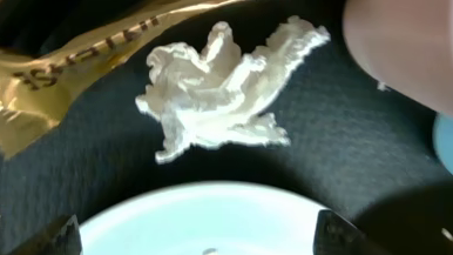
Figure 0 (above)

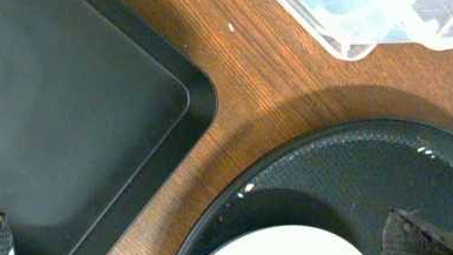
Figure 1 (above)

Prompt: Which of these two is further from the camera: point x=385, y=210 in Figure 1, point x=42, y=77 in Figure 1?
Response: Point x=385, y=210 in Figure 1.

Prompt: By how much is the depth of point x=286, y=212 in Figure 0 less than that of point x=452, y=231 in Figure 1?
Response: 0.194 m.

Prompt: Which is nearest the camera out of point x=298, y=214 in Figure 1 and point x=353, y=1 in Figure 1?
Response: Point x=353, y=1 in Figure 1.

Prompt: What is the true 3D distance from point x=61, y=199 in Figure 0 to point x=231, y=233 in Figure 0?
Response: 0.078 m.

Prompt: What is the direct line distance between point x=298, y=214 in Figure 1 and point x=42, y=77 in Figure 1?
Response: 0.219 m.

